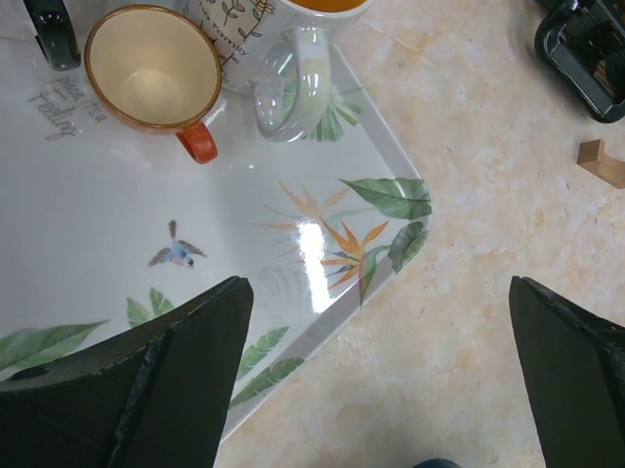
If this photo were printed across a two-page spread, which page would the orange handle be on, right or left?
Left

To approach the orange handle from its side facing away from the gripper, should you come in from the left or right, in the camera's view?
Left

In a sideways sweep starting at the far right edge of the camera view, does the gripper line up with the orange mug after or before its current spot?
After

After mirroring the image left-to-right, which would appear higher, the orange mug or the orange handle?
The orange mug

